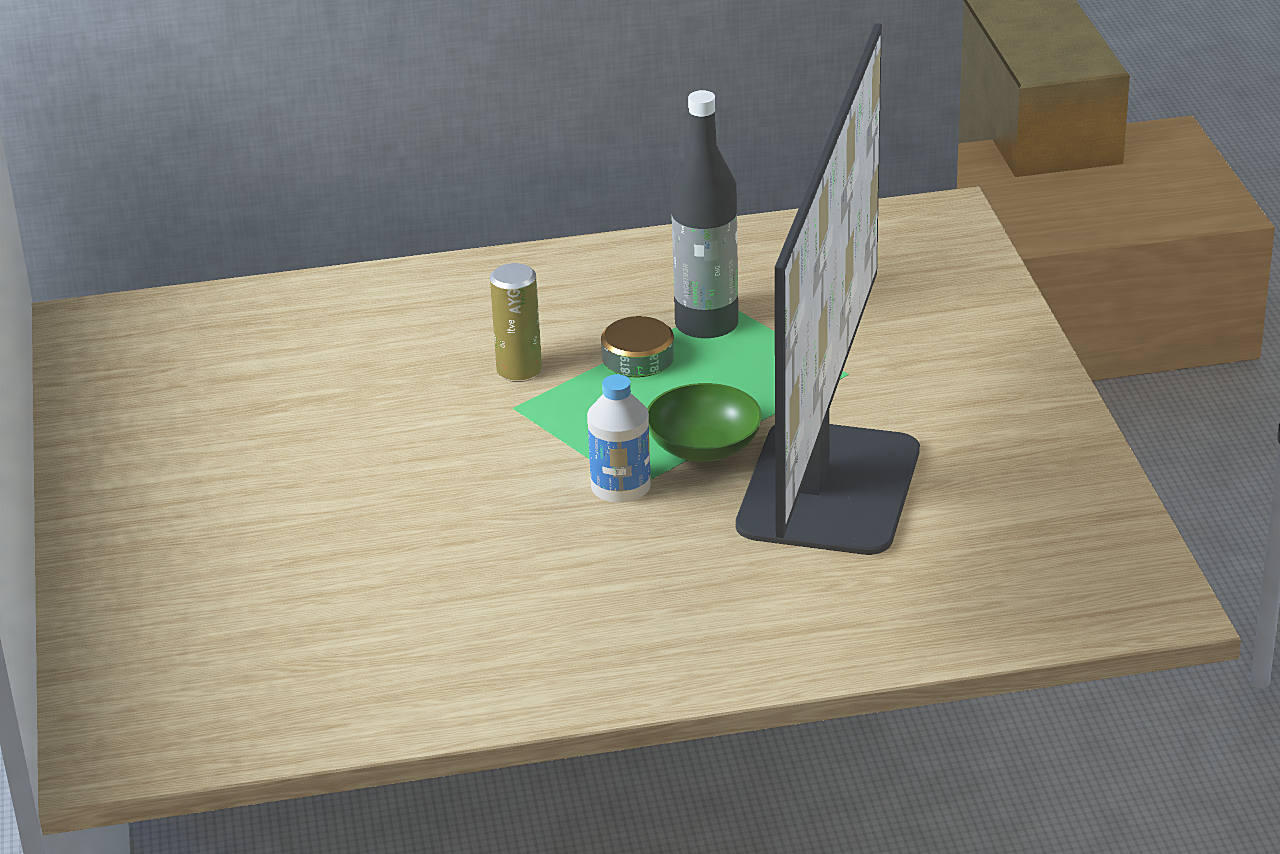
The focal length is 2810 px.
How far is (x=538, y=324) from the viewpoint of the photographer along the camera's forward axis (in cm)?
323.0

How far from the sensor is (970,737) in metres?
4.040

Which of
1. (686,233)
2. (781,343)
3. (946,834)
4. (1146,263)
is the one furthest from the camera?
(1146,263)

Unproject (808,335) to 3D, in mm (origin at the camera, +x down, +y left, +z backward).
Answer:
(-91, -167, -2791)

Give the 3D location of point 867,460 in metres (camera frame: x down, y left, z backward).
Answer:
(0.037, -0.250, -3.087)

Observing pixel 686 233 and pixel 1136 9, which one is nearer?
pixel 686 233

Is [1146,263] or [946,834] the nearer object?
[946,834]

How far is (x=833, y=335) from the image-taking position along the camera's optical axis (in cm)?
294.2

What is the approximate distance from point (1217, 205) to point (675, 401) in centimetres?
184.7

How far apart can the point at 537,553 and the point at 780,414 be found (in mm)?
398

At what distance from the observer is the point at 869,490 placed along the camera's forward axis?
304.1cm

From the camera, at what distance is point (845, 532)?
2981mm

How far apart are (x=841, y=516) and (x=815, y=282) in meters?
0.321

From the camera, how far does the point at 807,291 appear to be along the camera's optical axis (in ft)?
9.040

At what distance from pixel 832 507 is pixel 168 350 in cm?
84.8

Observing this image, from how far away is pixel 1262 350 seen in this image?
484.0cm

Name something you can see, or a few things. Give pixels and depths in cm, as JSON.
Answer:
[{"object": "can", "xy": [637, 346], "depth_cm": 324.3}]

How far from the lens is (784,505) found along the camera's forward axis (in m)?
2.774
